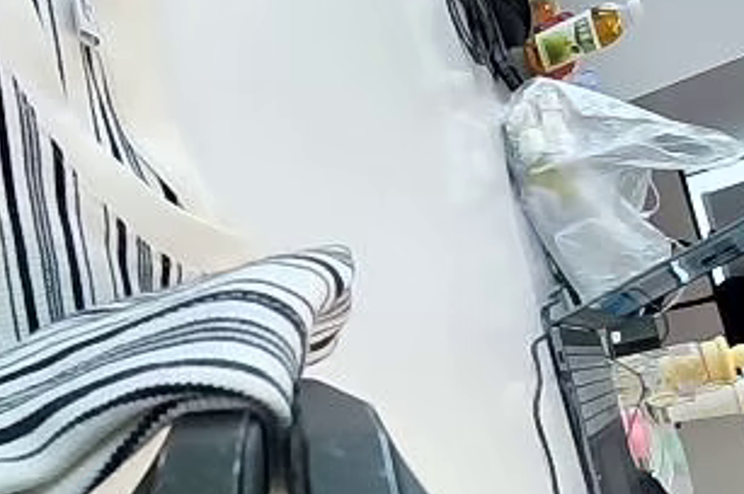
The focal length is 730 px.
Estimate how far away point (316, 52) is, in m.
0.393
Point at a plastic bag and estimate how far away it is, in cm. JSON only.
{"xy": [585, 153], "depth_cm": 76.8}
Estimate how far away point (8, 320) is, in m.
0.168
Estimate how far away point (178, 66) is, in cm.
27.5
